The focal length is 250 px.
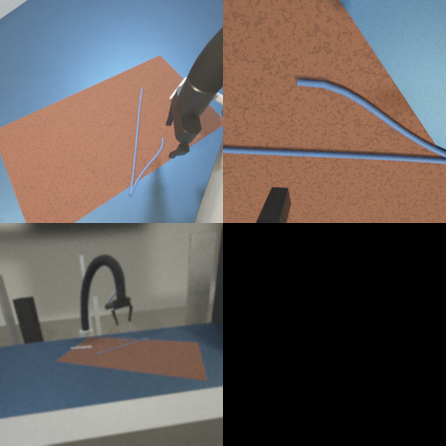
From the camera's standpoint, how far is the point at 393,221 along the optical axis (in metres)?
0.30

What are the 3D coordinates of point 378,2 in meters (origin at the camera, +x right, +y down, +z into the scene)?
(0.028, -0.071, 0.160)

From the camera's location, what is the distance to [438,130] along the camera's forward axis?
0.715ft

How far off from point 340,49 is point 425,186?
17.6cm

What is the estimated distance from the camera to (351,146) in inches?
9.03

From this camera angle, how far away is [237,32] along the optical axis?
0.568ft

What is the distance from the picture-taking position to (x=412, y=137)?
216mm

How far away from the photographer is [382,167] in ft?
0.80

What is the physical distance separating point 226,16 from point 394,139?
0.532 ft

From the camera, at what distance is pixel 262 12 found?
165 millimetres

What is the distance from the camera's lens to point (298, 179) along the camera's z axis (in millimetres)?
256

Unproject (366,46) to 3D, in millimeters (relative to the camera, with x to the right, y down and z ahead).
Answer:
(23, -46, 176)

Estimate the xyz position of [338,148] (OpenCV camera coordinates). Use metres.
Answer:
(0.004, 0.034, 0.231)

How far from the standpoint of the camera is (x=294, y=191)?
0.874 ft
